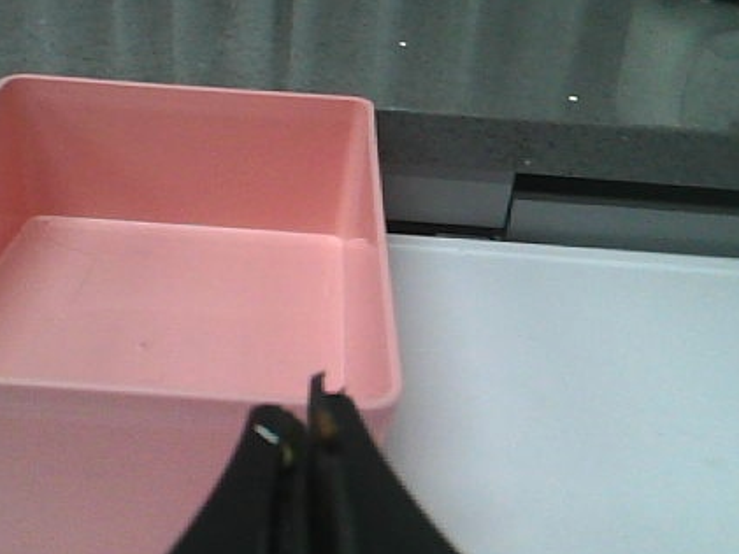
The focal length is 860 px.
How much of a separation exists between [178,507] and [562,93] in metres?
0.43

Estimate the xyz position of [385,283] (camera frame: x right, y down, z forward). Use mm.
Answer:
(6, 2, 351)

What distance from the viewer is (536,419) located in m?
0.45

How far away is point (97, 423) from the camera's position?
286 millimetres

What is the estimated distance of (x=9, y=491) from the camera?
30.3 centimetres

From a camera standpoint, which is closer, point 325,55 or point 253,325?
point 253,325

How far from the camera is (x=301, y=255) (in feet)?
1.87

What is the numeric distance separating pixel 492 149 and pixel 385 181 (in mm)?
77

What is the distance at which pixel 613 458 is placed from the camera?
0.43 meters

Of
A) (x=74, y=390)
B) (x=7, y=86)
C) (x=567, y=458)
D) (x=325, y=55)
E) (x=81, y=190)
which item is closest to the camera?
(x=74, y=390)

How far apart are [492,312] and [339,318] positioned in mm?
96

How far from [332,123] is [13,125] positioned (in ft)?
0.68

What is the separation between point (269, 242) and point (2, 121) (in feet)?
0.61

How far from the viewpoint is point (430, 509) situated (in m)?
0.39

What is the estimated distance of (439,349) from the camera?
1.634ft

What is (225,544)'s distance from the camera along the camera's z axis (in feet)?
0.26

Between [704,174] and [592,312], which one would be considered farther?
[704,174]

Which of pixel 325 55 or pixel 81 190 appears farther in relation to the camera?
pixel 325 55

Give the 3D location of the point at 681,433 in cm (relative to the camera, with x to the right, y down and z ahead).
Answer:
(15.5, 7.8, 45.8)

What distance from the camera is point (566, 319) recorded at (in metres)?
0.54

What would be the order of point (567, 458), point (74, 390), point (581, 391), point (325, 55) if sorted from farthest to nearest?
point (325, 55)
point (581, 391)
point (567, 458)
point (74, 390)

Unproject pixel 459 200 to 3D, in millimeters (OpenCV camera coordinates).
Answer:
(63, -54, 615)

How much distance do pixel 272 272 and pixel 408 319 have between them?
9.2 cm
